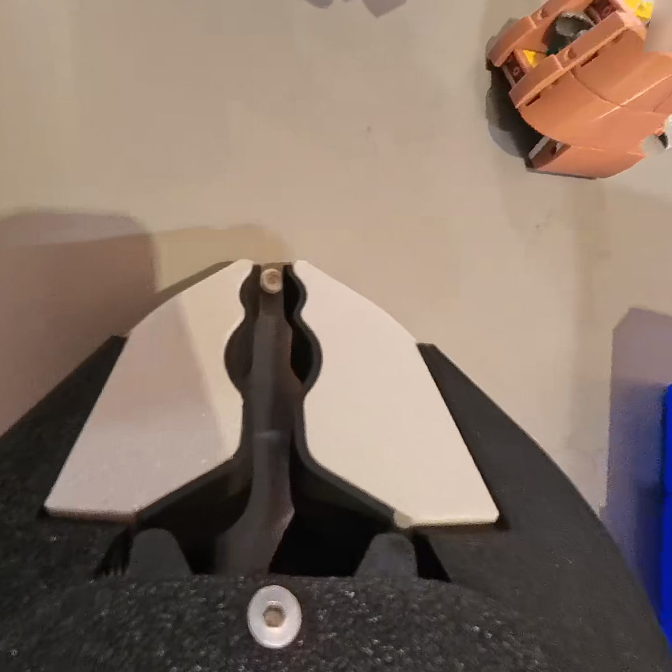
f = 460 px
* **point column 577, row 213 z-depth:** 19.3 centimeters
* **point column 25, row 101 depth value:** 12.2 centimeters
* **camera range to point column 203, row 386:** 8.3 centimeters
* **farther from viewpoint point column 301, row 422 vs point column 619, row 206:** Point column 619, row 206
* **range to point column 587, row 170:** 18.3 centimeters
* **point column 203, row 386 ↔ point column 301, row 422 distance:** 1.9 centimeters
